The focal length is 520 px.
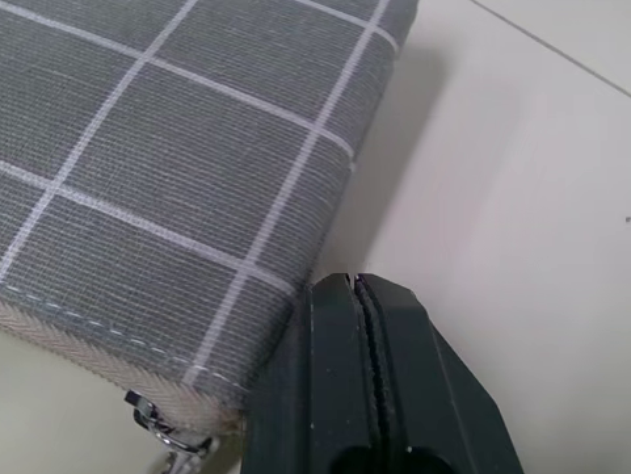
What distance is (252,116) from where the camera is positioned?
0.104 m

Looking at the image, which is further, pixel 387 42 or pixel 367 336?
pixel 387 42

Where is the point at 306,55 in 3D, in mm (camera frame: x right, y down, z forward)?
(-2, -40, 116)

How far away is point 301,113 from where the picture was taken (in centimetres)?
10.7

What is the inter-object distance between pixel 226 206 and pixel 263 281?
15 mm

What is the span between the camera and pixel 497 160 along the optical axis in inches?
5.73

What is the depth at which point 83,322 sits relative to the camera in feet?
0.273

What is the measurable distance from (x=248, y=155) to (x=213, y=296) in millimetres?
29

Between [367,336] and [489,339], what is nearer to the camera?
[367,336]

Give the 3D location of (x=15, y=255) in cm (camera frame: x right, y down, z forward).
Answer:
(-5.2, 0.3, 8.8)

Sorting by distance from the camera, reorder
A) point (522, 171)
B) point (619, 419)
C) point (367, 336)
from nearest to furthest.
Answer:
point (367, 336) → point (619, 419) → point (522, 171)

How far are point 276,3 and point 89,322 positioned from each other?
8.4cm

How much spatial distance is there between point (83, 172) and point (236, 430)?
0.053 m

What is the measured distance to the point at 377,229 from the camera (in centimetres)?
12.6

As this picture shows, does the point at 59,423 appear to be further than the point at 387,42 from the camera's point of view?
No

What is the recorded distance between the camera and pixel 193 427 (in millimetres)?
82

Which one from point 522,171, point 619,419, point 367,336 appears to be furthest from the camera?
point 522,171

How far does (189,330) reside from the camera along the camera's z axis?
0.084m

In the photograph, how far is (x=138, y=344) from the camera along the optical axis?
0.268 ft

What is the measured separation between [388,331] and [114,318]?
4.5 cm

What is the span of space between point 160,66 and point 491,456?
9.4 cm

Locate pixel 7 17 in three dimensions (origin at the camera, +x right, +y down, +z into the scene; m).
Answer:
(-0.068, -0.048, 0.113)

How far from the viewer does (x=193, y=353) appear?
0.082m
